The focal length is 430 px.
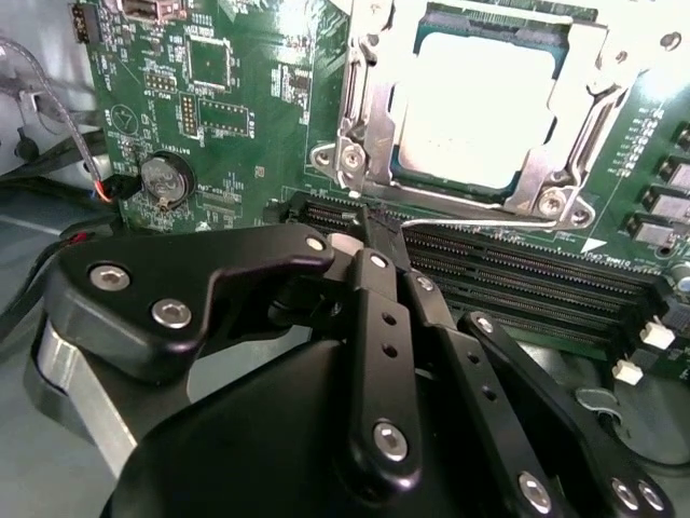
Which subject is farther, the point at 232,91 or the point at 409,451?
the point at 232,91

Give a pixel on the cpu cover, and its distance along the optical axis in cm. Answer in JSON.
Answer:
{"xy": [369, 103], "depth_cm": 13.9}

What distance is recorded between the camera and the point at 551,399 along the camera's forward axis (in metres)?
0.098

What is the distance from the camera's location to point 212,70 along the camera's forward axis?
0.153 m

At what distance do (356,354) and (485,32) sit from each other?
0.099 m

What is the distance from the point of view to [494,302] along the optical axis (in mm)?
174

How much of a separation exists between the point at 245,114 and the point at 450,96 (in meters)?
0.075

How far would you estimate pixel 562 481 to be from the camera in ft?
0.282

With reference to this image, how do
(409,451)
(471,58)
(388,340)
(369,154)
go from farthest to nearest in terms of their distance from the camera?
(369,154), (471,58), (388,340), (409,451)

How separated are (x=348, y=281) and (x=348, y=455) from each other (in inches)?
2.21

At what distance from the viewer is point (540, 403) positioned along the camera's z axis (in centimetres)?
9.9

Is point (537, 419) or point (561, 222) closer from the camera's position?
point (537, 419)

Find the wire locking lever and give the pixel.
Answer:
(485,223)

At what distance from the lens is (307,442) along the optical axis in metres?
0.066

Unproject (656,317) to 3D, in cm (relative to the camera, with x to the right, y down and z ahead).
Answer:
(10.9, 2.2, 14.7)

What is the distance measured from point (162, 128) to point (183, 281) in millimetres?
114

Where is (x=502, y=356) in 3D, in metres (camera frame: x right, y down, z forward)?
(0.041, 0.026, 0.110)

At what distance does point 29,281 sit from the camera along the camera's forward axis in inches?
6.53

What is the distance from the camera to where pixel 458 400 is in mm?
84
